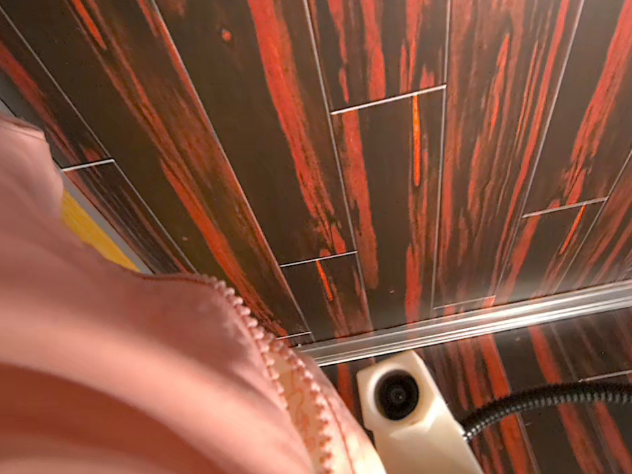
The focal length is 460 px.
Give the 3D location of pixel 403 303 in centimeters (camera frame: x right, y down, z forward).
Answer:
(15.0, 10.8, 77.3)

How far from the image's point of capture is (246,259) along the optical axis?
62.4 centimetres

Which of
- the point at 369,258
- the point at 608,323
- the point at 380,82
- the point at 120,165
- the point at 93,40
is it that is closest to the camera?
the point at 93,40

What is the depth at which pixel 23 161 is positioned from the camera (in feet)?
0.85

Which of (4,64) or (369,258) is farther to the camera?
(369,258)

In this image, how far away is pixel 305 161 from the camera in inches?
19.66

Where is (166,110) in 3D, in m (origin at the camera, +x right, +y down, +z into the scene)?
(-0.137, -0.106, 0.436)

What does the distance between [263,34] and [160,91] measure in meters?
0.10

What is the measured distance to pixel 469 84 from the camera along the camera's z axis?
0.45 meters

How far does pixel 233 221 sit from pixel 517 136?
331mm

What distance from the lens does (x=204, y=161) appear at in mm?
485

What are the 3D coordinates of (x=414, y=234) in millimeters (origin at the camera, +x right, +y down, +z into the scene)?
(133, 0, 620)

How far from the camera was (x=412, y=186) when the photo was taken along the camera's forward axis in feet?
1.79

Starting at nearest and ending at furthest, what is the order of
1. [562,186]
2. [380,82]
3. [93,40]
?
[93,40]
[380,82]
[562,186]

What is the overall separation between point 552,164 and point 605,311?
0.42 metres

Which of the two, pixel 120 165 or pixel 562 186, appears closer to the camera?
pixel 120 165

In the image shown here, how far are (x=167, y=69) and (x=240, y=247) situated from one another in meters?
0.25

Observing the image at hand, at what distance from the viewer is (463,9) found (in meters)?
0.39

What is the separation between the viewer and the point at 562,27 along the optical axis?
1.358ft

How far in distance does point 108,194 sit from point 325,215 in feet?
0.81

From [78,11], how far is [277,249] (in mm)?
328

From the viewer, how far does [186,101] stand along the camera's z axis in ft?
1.41
